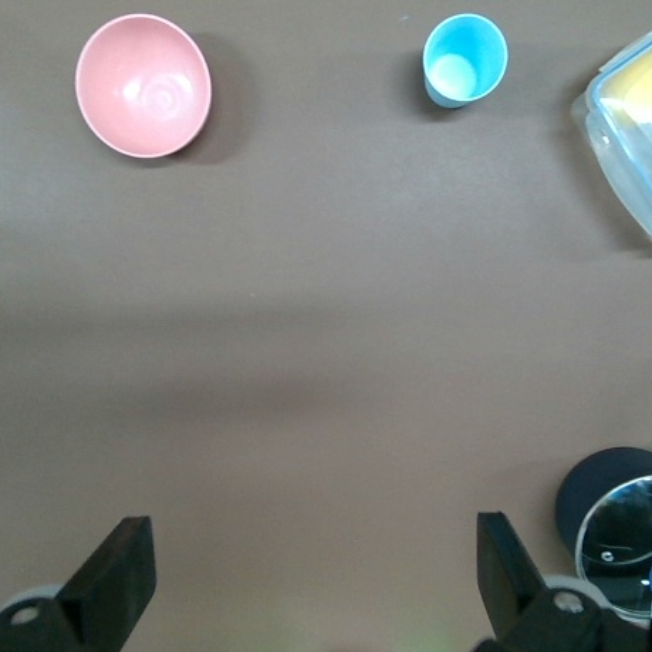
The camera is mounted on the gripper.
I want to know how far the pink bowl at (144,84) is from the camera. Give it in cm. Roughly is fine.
58 cm.
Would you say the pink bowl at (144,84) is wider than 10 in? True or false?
false
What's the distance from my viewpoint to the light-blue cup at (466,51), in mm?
About 561 mm.
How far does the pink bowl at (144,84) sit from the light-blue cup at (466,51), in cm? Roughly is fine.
My estimate is 34 cm.
